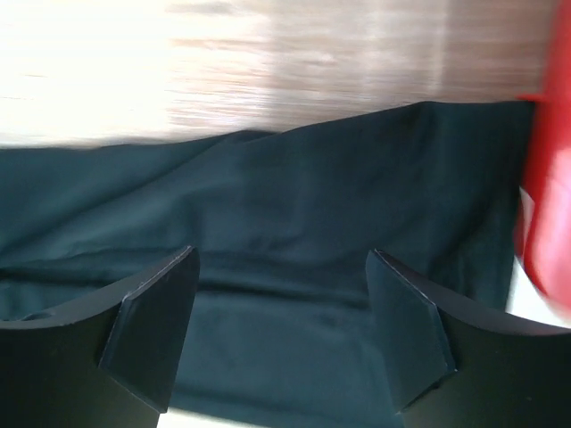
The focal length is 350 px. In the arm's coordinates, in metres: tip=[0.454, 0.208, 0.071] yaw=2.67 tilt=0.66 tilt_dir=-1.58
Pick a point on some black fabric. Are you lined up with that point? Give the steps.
Black fabric: pixel (284, 211)
Spot straight below the gripper: (313, 218)
Gap right in the picture ~ -0.018 m
Gap up in the picture ~ 0.002 m
Picture right, in the arm's axes = (cos(yaw), sin(yaw)) = (cos(2.67), sin(2.67)) = (-0.891, 0.454)
Picture up, in the arm's axes = (-sin(yaw), cos(yaw)) = (-0.454, -0.891)
Move = gap right * picture right + gap up * picture up = -0.018 * (-0.891, 0.454) + 0.002 * (-0.454, -0.891) = (0.015, -0.010) m
New position = tip + move = (0.454, 0.208) + (0.015, -0.010) = (0.469, 0.198) m
Distance to move = sqrt(0.015**2 + (-0.010)**2) = 0.018 m
Lined up (within 0.02 m)? 0.018 < 0.02, so yes
